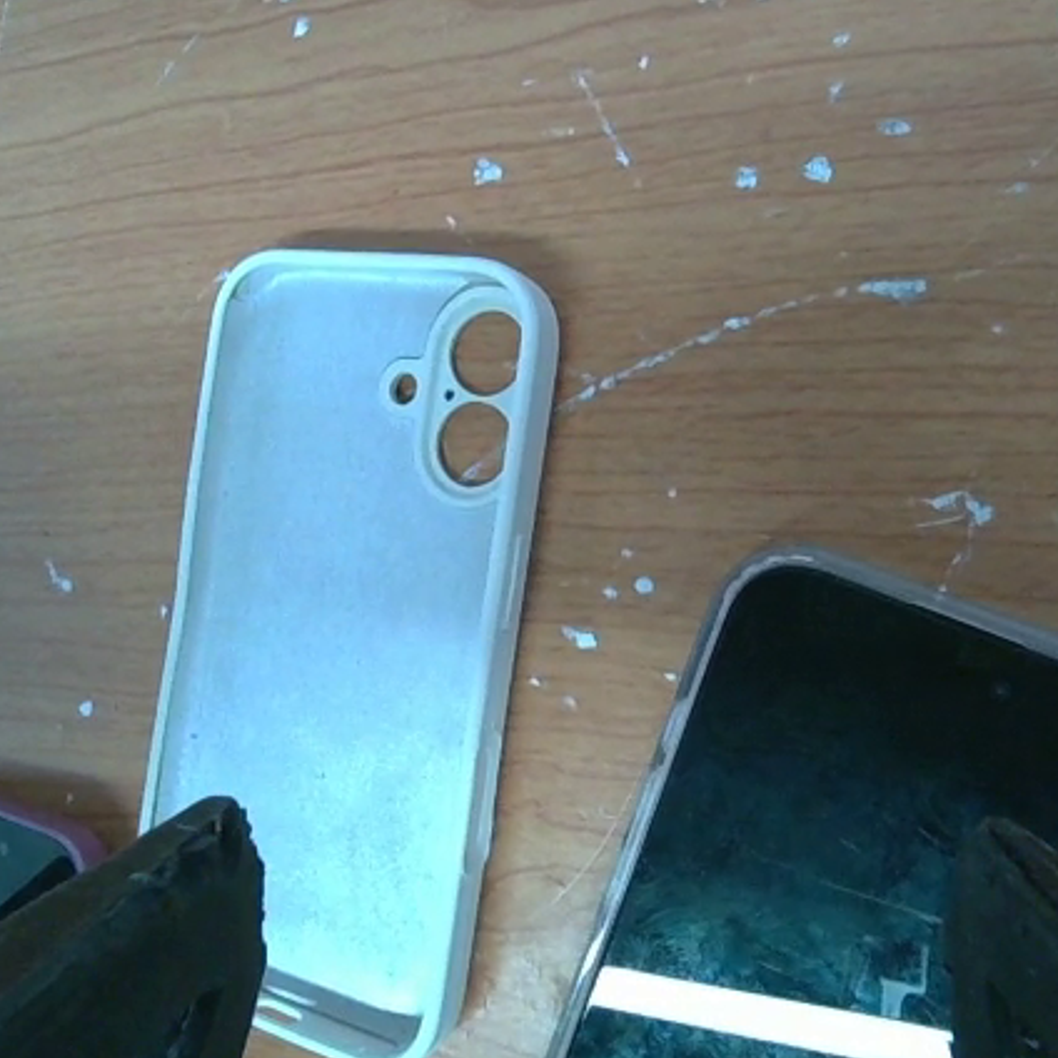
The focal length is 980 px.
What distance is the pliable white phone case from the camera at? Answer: 19.7 cm
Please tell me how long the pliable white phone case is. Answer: 15.4 cm
